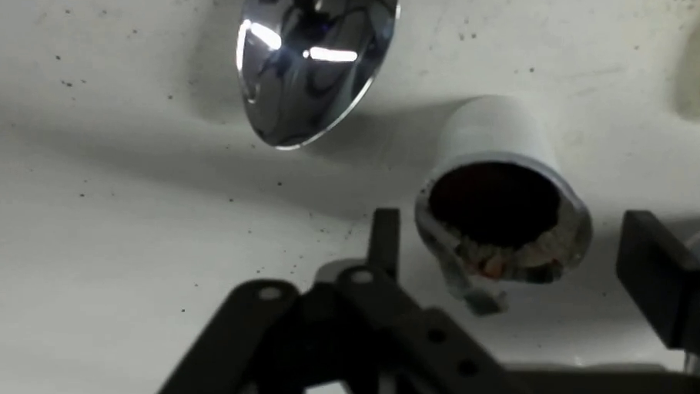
What depth does the camera see the point at <31, 283> at? Give it in millimetres. Answer: 260
Quick one: depth of the point at <483, 273>? Give it in millimetres. Answer: 158
How much distance separates the camera from the point at <46, 159>? Give it in millimetres. Answer: 217
Tell me the distance between the point at <669, 331> and the point at <691, 387>. Give it in millimetres. Answer: 48
How far back from the lens is the point at <691, 387>? Give it in millimetres. Answer: 86
Which of the point at <603, 57> and the point at <669, 331> is the camera farther from? Answer: point at <603, 57>
I'd like the distance from the camera to the point at <605, 207>. Give it in millimetres. Answer: 202
Please estimate how far the point at <31, 283> lies from the point at <483, 273>. Give it in millimetres. Answer: 203
